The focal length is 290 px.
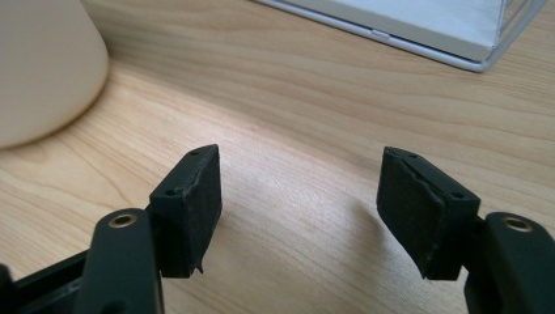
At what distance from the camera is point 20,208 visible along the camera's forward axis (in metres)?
0.111

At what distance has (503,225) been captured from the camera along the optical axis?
6.1cm

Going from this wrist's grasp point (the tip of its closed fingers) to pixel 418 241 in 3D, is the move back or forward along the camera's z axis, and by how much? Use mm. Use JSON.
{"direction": "back", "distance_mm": 38}

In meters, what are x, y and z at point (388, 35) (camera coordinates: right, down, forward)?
(0.063, -0.069, 0.161)

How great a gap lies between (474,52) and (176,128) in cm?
15.5

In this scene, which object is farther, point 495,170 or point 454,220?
point 495,170

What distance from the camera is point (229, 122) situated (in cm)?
13.5

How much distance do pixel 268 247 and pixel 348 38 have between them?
130mm

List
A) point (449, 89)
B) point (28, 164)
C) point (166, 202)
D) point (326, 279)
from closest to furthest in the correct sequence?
1. point (166, 202)
2. point (326, 279)
3. point (28, 164)
4. point (449, 89)

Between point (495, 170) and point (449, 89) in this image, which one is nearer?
point (495, 170)

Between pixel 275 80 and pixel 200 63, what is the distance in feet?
0.140

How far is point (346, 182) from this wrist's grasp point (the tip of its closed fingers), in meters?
0.021

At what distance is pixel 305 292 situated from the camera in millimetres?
97

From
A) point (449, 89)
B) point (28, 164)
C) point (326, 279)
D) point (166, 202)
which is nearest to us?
point (166, 202)

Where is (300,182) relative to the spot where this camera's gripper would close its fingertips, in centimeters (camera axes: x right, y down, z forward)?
(0.1, 0.4, 0.6)

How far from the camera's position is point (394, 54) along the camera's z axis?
16.1 centimetres

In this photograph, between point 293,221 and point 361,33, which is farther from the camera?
point 361,33

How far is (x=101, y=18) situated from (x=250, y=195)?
0.506 ft

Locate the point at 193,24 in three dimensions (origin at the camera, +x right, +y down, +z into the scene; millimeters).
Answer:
(-51, -81, 174)

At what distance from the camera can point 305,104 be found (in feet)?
0.462

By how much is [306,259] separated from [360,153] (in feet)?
0.171

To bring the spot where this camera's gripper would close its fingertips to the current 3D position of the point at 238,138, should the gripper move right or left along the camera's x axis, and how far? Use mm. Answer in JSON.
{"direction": "left", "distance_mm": 26}

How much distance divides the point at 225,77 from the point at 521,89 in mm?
155

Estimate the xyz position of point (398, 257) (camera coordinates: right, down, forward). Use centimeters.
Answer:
(4.4, 3.7, 10.3)

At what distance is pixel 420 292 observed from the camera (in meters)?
0.097

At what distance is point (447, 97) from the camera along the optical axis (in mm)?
144

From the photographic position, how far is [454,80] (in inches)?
5.94
